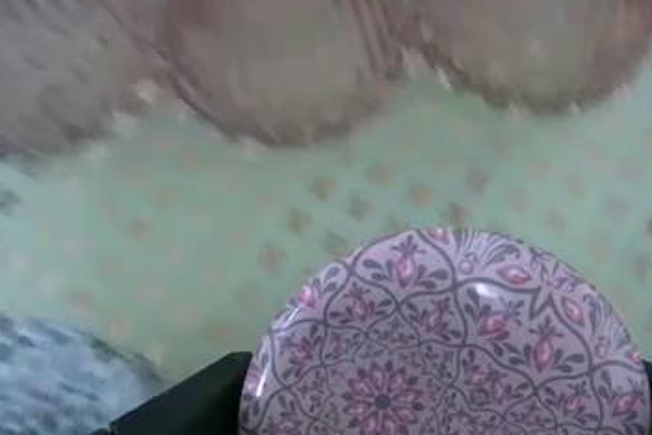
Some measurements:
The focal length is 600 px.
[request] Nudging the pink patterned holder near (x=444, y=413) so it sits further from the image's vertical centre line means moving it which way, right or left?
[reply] right
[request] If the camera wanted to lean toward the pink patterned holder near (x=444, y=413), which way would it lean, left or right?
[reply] right
